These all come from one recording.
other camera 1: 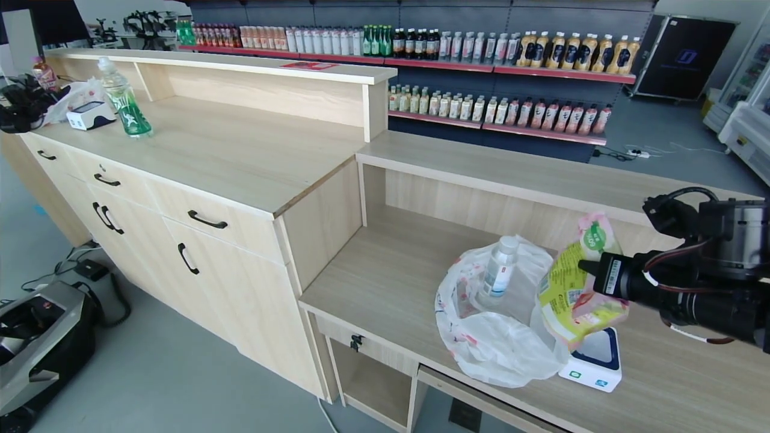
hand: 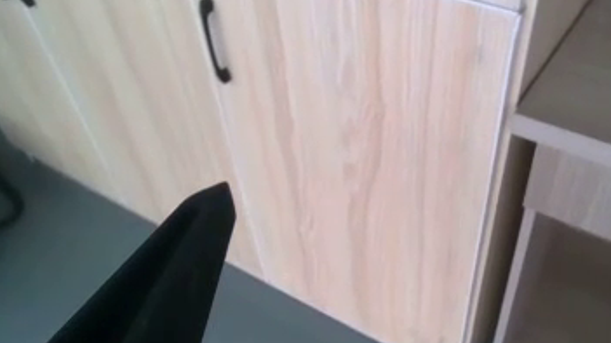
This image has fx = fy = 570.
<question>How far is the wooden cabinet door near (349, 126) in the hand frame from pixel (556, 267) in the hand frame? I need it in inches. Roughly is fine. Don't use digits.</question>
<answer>Twenty-three inches.</answer>
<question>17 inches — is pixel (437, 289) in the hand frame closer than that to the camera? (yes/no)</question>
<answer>No.</answer>
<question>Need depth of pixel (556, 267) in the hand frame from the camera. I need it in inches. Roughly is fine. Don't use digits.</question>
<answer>Forty-two inches.</answer>
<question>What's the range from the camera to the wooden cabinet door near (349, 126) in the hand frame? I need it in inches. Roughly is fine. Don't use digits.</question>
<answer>Thirty-one inches.</answer>
